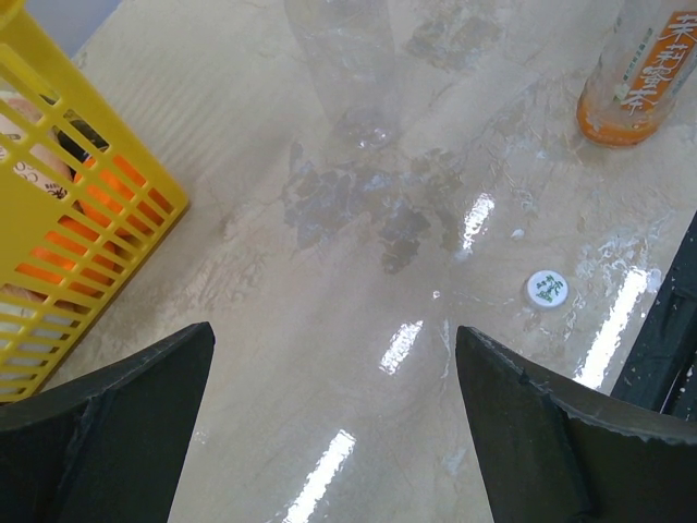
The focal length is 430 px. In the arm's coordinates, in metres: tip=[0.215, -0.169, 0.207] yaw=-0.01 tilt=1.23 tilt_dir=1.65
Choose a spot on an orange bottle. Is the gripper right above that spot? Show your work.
Orange bottle: at (647, 62)
Going straight down, the gripper lands at: (403, 387)
Error right in the image: about 0.175 m
Error up in the image: about 0.186 m
Image right, in the arm's axes = (cos(yaw), sin(yaw)) = (cos(-0.01), sin(-0.01)) = (1.000, -0.010)
Image up, in the arm's axes = (-sin(yaw), cos(yaw)) = (0.010, 1.000)
Move = error right * image right + error up * image up = 0.175 * (1.000, -0.010) + 0.186 * (0.010, 1.000) = (0.177, 0.184) m
New position = tip + move = (0.215, -0.169) + (0.177, 0.184) = (0.392, 0.015) m
Length of the move = sqrt(0.177^2 + 0.184^2) = 0.255 m
Lined up (within 0.02 m)? 0.255 >= 0.02, so no
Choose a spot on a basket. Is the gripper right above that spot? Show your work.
Basket: at (88, 201)
Going straight down, the gripper lands at: (403, 387)
Error right in the image: about -0.220 m
Error up in the image: about 0.131 m
Image right, in the arm's axes = (cos(yaw), sin(yaw)) = (cos(-0.01), sin(-0.01)) = (1.000, -0.010)
Image up, in the arm's axes = (-sin(yaw), cos(yaw)) = (0.010, 1.000)
Move = error right * image right + error up * image up = -0.220 * (1.000, -0.010) + 0.131 * (0.010, 1.000) = (-0.219, 0.133) m
New position = tip + move = (0.215, -0.169) + (-0.219, 0.133) = (-0.004, -0.036) m
Length of the move = sqrt((-0.219)^2 + 0.133^2) = 0.256 m
Lined up (within 0.02 m)? 0.256 >= 0.02, so no
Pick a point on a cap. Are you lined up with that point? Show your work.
Cap: at (548, 288)
Going straight down, the gripper lands at: (403, 387)
Error right in the image: about 0.112 m
Error up in the image: about 0.069 m
Image right, in the arm's axes = (cos(yaw), sin(yaw)) = (cos(-0.01), sin(-0.01)) = (1.000, -0.010)
Image up, in the arm's axes = (-sin(yaw), cos(yaw)) = (0.010, 1.000)
Move = error right * image right + error up * image up = 0.112 * (1.000, -0.010) + 0.069 * (0.010, 1.000) = (0.113, 0.068) m
New position = tip + move = (0.215, -0.169) + (0.113, 0.068) = (0.328, -0.101) m
Length of the move = sqrt(0.113^2 + 0.068^2) = 0.132 m
Lined up (within 0.02 m)? 0.132 >= 0.02, so no
